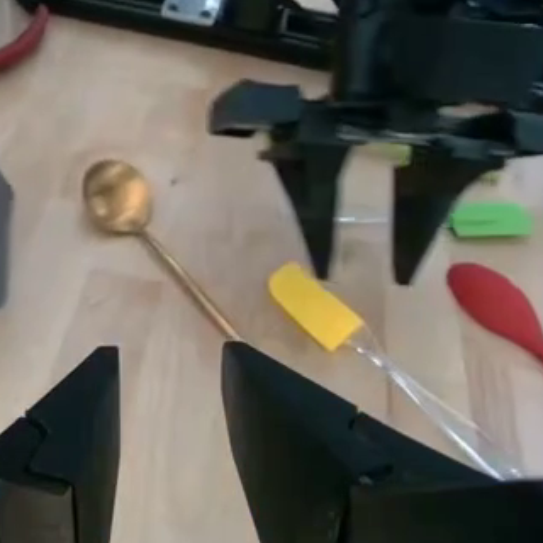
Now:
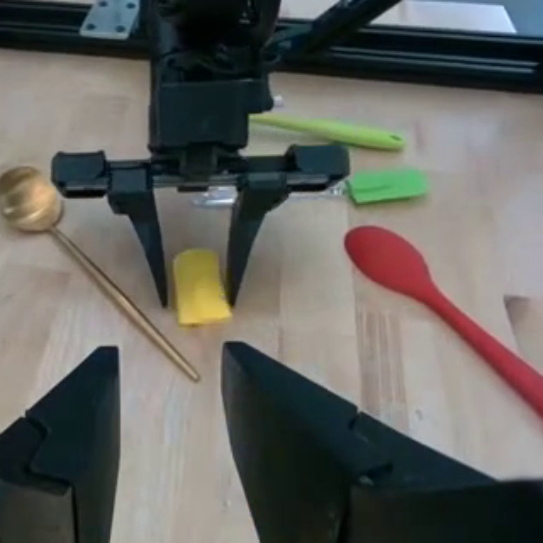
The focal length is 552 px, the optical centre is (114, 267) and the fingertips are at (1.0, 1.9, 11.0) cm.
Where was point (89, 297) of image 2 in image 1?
[184, 313]
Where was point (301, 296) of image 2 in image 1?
[406, 334]
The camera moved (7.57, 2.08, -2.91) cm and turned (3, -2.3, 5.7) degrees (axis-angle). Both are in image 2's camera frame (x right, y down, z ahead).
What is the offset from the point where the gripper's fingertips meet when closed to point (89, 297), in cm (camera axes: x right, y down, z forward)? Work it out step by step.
Match in image 1: (184, 313)
Lens distortion: small
Corrected for the turn = (184, 313) rotated by (-3, 2.3, -5.7) degrees = (213, 334)
Disparity in x = 213 - 89 = 124 px
Pixels from centre = 213 - 114 = 99 px
Depth = (focal length × move right - pixels from centre × move ahead) / disparity = (552 × 7.57 - 99 × (-2.91)) / 124 = (4178.64 - (-288.09)) / 124 = 4466.73 / 124 = 36.0 cm
Right of the camera = (x - centre x) × depth / focal length = (89 - 114) × 36.0 / 552 = -1.6 cm
Down from the camera = (y - centre y) × depth / focal length = (297 - 267) × 36.0 / 552 = 2.0 cm
From the fingertips = (right, down, depth) - fingertips = (-1.6, 2.0, 36.0) - (1.0, 1.9, 11.0) = (-2.6, 0.1, 25.0) cm
Between the fingers? no
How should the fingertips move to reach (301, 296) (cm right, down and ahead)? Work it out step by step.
Match in image 1: (406, 334)
Lens distortion: small
Corrected for the turn = (406, 334) rotated by (-3, 2.3, -5.7) degrees = (444, 334)
Disparity in x = 444 - 301 = 143 px
Pixels from centre = 444 - 114 = 330 px
Depth = (focal length × move right - pixels from centre × move ahead) / disparity = (552 × 7.57 - 330 × (-2.91)) / 143 = (4178.64 - (-960.3)) / 143 = 5138.94 / 143 = 35.9 cm
Right of the camera = (x - centre x) × depth / focal length = (301 - 114) × 35.9 / 552 = 12.2 cm
Down from the camera = (y - centre y) × depth / focal length = (296 - 267) × 35.9 / 552 = 1.9 cm
From the fingertips = (right, down, depth) - fingertips = (12.2, 1.9, 35.9) - (1.0, 1.9, 11.0) = (11.2, 0.0, 24.9) cm
Between the fingers? no
